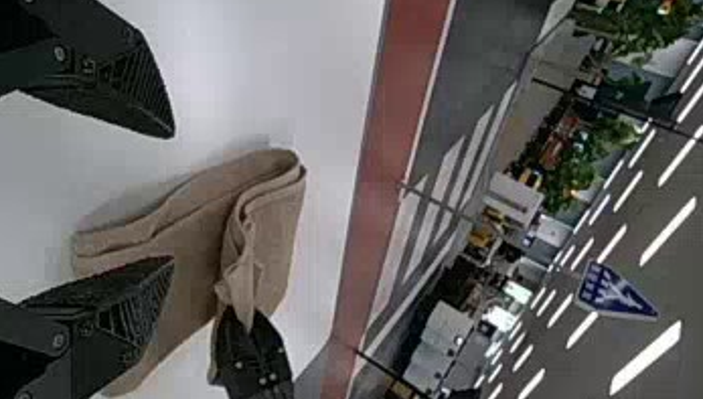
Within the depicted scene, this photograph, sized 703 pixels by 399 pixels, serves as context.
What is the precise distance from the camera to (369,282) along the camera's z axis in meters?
4.58

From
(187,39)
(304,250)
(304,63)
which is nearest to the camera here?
(187,39)

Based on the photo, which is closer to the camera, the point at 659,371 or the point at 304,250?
the point at 304,250

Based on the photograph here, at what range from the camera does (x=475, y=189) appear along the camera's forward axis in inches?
295.39

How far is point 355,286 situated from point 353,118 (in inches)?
147.14

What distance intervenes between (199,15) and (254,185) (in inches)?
6.91

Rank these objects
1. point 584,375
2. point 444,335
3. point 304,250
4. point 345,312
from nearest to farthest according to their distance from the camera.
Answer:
point 304,250
point 345,312
point 584,375
point 444,335

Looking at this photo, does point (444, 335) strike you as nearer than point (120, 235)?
No

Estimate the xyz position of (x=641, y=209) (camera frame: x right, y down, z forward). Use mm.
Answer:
(5356, 185, 8356)

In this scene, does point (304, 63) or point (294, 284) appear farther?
point (294, 284)

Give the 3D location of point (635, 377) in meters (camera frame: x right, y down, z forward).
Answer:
(3.044, 1.918, 4.853)

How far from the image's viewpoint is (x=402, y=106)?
3.01 meters

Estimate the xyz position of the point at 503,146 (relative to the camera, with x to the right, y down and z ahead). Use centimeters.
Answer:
(273.3, -95.5, 805.9)

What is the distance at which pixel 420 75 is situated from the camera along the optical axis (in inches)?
119.78

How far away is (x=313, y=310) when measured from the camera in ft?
2.61

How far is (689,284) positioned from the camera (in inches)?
188.84

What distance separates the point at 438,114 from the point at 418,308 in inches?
237.12

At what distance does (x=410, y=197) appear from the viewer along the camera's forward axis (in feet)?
14.27

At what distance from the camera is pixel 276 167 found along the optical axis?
1.475 ft

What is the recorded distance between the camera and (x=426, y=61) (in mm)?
3020

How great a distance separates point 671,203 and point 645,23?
3111 millimetres

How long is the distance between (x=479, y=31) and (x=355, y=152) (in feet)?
11.66

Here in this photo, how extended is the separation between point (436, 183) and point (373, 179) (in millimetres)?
2005
